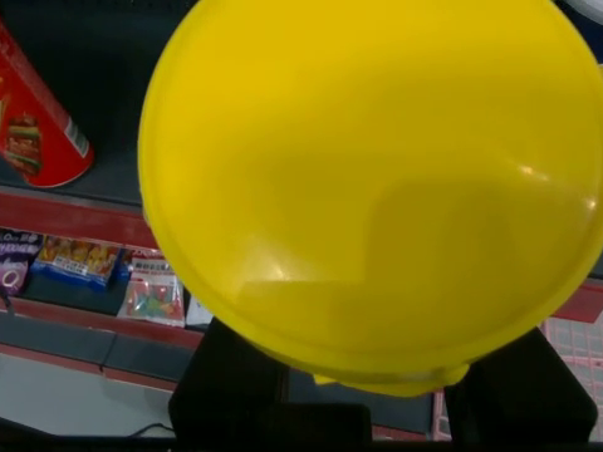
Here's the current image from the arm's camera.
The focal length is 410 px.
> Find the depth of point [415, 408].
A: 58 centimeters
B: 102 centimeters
B
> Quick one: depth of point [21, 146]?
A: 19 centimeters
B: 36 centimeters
B
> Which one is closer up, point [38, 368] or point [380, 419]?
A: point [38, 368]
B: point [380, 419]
B
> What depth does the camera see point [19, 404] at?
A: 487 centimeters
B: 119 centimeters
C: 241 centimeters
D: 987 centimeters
B
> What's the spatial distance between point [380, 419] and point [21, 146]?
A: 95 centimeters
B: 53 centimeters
A
